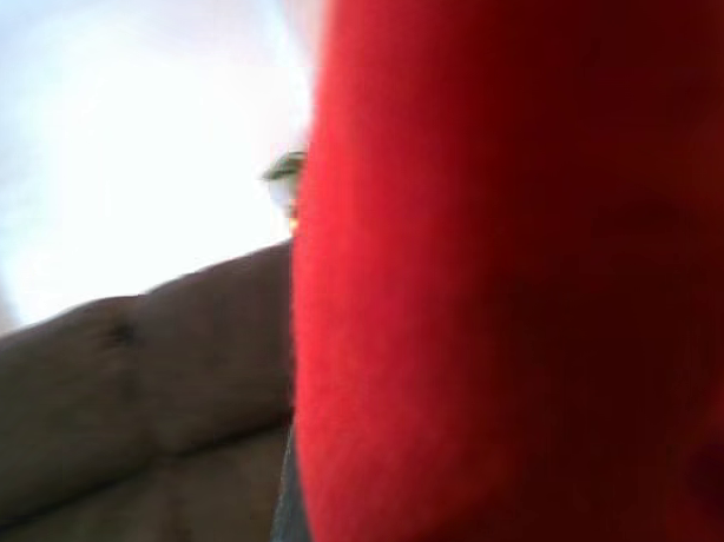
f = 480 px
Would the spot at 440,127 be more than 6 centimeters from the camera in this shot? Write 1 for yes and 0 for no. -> 1
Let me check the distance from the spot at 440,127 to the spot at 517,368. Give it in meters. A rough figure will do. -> 0.04 meters
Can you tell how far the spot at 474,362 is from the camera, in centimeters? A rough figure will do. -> 7 centimeters
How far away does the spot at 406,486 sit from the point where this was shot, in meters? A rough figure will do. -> 0.07 meters
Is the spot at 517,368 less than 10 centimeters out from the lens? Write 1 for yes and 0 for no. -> 1
